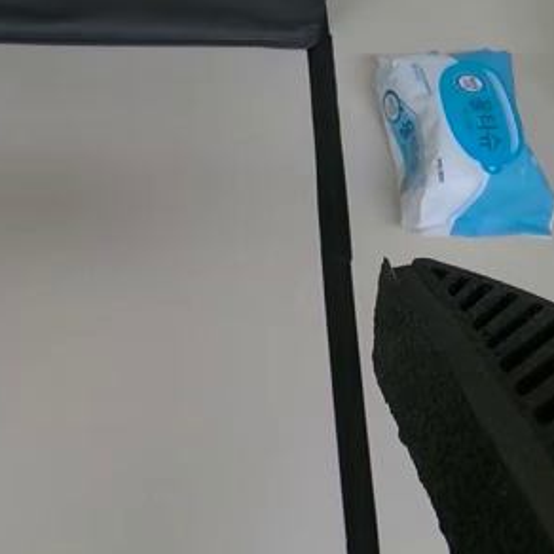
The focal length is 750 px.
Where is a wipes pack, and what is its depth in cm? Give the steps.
Pixel: (473, 179)
Endpoints: (447, 56), (484, 236)
Span in the image = √((484 - 447)² + (236 - 56)²) = 184 px
Actual span ≈ 11.8 cm
Distance = focal length · actual span / span in the image = 750 · 11.8 / 184 = 48.1 cm
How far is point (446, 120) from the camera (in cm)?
45.0
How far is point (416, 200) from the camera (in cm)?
45.2
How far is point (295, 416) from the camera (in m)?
0.430
